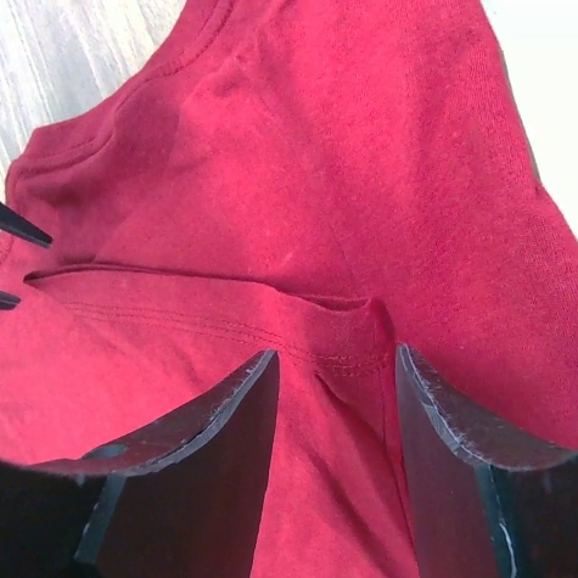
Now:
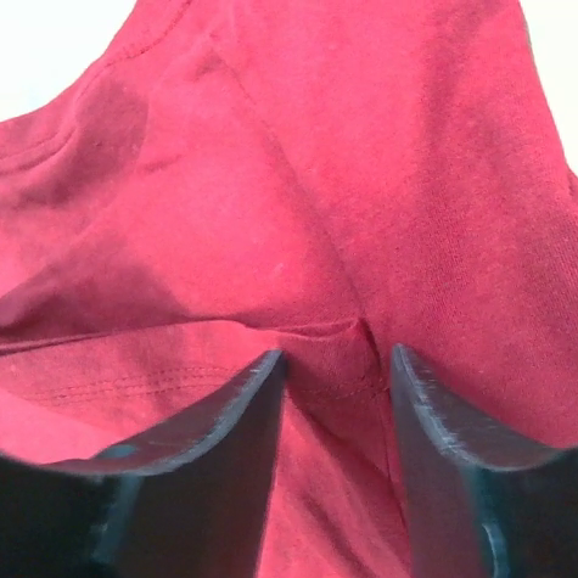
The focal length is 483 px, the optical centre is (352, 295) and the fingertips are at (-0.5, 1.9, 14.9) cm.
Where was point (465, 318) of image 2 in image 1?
[449, 298]
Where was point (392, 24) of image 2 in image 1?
[390, 52]
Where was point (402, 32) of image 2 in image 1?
[398, 58]
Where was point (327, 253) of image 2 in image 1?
[331, 244]
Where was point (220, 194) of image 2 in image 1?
[240, 192]
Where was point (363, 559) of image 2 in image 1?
[358, 511]
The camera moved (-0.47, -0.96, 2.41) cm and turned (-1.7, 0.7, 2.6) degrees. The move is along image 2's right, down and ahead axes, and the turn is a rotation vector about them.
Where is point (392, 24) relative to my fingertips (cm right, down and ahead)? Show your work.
In image 1: (390, 52)
Lens distortion: small
Without the rotation = (390, 52) rotated by (1.7, -0.7, -2.6) degrees = (373, 33)
Parallax in x = 373 - 392 = -19 px
Pixels from centre = 373 - 352 = 21 px
Depth = (focal length × move right - pixels from centre × move ahead) / parallax = (483 × (-0.47) - 21 × 2.41) / (-19) = (-227.01 - 50.61) / (-19) = -277.62 / (-19) = 14.6 cm
Right of the camera = (x - centre x) × depth / focal length = (392 - 352) × 14.6 / 483 = 1.2 cm
Down from the camera = (y - centre y) × depth / focal length = (24 - 295) × 14.6 / 483 = -8.2 cm
From the fingertips = (right, down, depth) - fingertips = (1.2, -8.2, 14.6) - (-0.5, 1.9, 14.9) = (1.7, -10.1, -0.3) cm
Between the fingers? no
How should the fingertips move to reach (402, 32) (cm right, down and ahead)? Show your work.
In image 1: (398, 58)
Lens distortion: small
Without the rotation = (398, 58) rotated by (1.7, -0.7, -2.6) degrees = (381, 38)
Parallax in x = 381 - 402 = -21 px
Pixels from centre = 381 - 352 = 29 px
Depth = (focal length × move right - pixels from centre × move ahead) / parallax = (483 × (-0.47) - 29 × 2.41) / (-21) = (-227.01 - 69.89) / (-21) = -296.9 / (-21) = 14.1 cm
Right of the camera = (x - centre x) × depth / focal length = (402 - 352) × 14.1 / 483 = 1.5 cm
Down from the camera = (y - centre y) × depth / focal length = (32 - 295) × 14.1 / 483 = -7.7 cm
From the fingertips = (right, down, depth) - fingertips = (1.5, -7.7, 14.1) - (-0.5, 1.9, 14.9) = (2.0, -9.6, -0.8) cm
Between the fingers? no
